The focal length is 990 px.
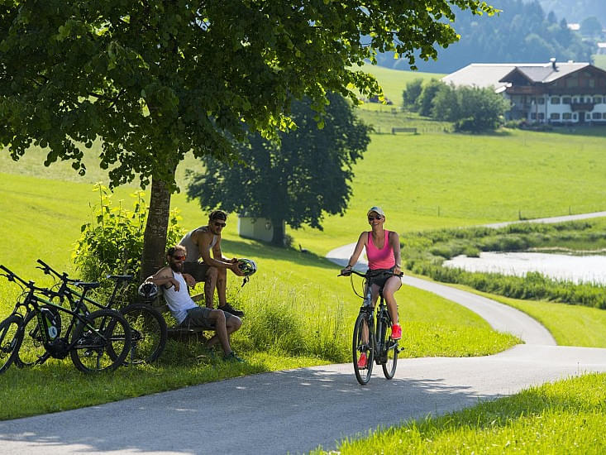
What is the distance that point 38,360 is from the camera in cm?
1194

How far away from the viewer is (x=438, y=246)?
59.9 meters

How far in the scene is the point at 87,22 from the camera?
12089 mm

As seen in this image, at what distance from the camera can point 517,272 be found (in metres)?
50.8

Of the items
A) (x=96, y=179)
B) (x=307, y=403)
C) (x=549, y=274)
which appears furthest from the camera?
(x=96, y=179)

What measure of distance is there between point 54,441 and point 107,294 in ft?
20.5

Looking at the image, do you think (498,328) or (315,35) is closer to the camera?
(315,35)

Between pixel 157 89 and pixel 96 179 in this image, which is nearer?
pixel 157 89

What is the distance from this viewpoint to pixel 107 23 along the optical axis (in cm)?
1304

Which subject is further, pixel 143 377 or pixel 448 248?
pixel 448 248

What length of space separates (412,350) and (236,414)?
8.92m

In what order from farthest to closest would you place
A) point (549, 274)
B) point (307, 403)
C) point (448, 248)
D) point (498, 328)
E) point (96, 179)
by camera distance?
1. point (96, 179)
2. point (448, 248)
3. point (549, 274)
4. point (498, 328)
5. point (307, 403)

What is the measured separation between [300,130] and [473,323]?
22426 millimetres

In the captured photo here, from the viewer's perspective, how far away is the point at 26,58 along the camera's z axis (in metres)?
12.6

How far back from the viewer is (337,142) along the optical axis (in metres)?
54.7

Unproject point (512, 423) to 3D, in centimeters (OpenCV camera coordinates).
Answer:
(194, 182, 917)

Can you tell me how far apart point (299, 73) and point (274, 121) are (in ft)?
10.7

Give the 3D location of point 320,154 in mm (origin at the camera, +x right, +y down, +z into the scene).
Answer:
(944, -3977, 53749)

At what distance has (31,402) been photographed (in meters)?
9.96

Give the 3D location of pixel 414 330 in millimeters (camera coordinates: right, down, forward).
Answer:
(2499, 2305, 22138)

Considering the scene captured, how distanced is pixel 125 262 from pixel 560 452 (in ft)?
28.1

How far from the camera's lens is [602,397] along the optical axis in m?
11.2

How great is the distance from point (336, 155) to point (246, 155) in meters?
4.96
